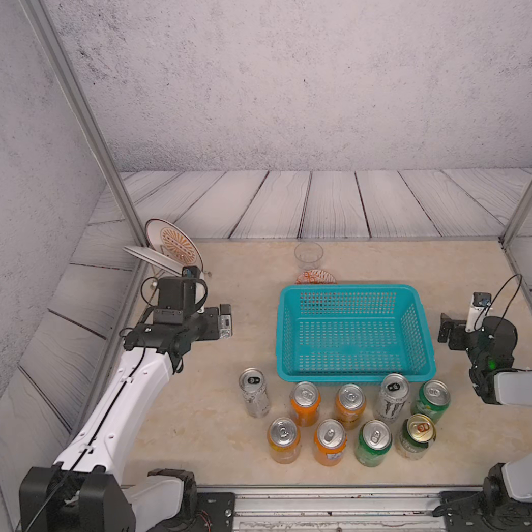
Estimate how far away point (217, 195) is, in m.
1.133
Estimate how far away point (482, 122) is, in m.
0.973
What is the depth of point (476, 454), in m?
0.824
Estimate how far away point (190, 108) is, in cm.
94.4
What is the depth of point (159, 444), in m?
0.839
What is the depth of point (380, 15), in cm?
80.0
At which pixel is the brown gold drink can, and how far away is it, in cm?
(417, 432), 74.5 cm
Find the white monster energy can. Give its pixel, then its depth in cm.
(392, 399), 75.9 cm
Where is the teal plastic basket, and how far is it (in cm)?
(334, 334), 102.0 cm
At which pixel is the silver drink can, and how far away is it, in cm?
(254, 385), 78.0 cm
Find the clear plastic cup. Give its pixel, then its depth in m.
(308, 255), 1.159 m
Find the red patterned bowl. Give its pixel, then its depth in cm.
(309, 276), 108.8 cm
